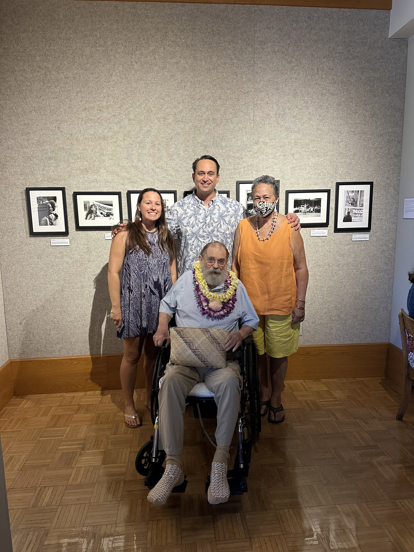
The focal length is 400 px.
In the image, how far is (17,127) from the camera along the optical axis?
3.36m

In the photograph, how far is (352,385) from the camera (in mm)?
3775

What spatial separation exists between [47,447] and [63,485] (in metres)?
0.48

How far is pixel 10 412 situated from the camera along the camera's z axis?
3354 millimetres

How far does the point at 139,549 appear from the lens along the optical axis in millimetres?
1944

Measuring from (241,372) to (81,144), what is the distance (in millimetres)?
2369

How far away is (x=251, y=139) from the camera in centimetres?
354

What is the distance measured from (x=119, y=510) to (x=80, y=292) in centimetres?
195

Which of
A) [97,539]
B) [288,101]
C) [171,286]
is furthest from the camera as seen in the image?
[288,101]

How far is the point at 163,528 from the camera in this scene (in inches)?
81.7

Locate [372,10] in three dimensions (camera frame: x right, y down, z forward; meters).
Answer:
(1.45, -2.33, 3.49)

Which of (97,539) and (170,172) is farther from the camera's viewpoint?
(170,172)

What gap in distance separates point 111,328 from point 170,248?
1156 mm

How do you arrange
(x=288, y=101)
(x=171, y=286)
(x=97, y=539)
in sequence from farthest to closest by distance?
1. (x=288, y=101)
2. (x=171, y=286)
3. (x=97, y=539)

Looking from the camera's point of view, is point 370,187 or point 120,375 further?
point 370,187

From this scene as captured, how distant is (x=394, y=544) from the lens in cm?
196

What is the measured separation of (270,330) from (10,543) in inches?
80.7

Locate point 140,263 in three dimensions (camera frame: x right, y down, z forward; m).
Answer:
(-0.49, -0.09, 2.95)

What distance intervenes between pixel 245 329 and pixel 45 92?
2591 millimetres

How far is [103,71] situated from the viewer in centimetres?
336

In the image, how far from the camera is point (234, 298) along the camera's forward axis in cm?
263

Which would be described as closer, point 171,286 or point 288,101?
point 171,286

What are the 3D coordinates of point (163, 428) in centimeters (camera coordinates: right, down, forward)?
(-24, 86, 223)
